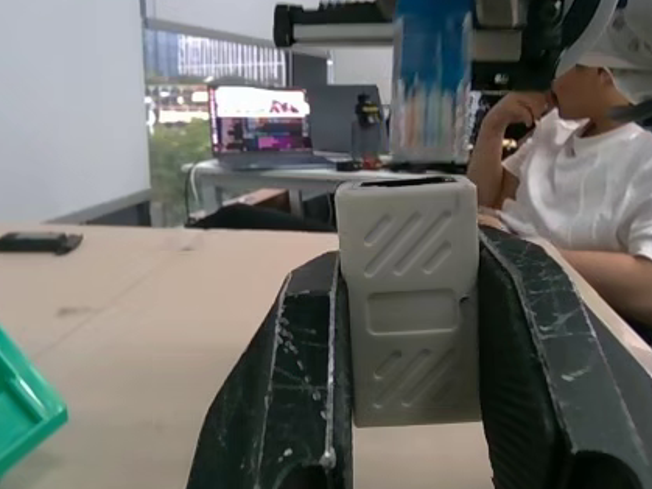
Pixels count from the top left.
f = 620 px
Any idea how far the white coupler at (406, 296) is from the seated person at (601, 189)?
37.4 inches
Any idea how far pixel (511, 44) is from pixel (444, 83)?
2.5 inches
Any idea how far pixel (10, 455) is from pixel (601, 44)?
10.4 inches
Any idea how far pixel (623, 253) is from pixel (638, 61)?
30.2 inches
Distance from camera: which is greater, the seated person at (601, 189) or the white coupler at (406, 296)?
the seated person
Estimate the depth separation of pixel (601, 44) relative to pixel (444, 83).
5.2 inches
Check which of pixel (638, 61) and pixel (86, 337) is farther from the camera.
pixel (86, 337)
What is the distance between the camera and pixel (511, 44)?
5.4 inches
